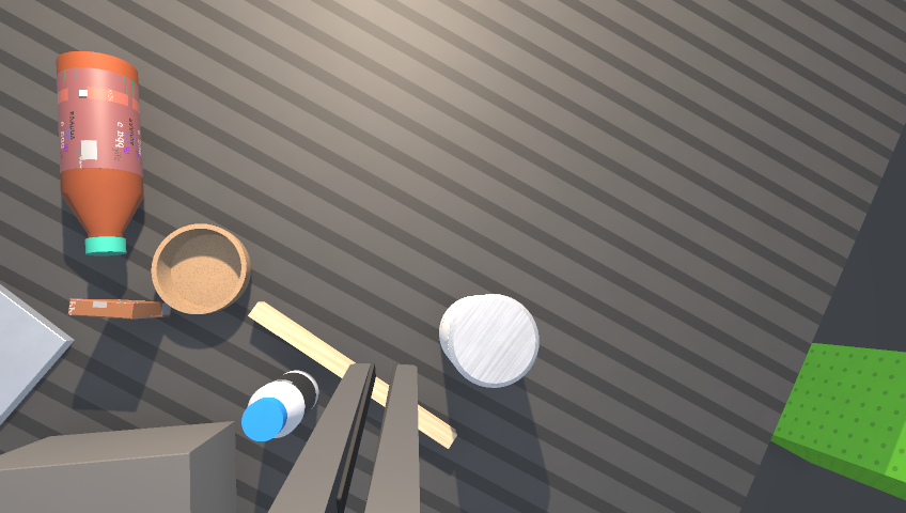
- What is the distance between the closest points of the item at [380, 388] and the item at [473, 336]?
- approximately 5.3 centimeters
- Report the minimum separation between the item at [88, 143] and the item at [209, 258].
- approximately 2.4 centimeters
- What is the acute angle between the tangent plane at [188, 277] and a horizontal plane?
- approximately 0 deg
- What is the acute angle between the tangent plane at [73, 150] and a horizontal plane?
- approximately 12 deg
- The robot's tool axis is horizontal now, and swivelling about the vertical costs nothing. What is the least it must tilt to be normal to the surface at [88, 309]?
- approximately 89 deg
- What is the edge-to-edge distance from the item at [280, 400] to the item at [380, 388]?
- approximately 1.8 centimeters
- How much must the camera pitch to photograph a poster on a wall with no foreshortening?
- approximately 82 deg
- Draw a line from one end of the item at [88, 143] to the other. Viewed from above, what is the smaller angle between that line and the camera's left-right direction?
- approximately 84 deg
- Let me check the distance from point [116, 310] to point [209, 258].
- approximately 9.2 centimeters
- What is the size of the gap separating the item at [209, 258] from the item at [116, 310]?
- approximately 0.5 centimeters
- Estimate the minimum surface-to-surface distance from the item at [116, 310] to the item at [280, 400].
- approximately 11.9 centimeters
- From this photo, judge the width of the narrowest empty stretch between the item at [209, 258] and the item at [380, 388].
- approximately 1.8 centimeters
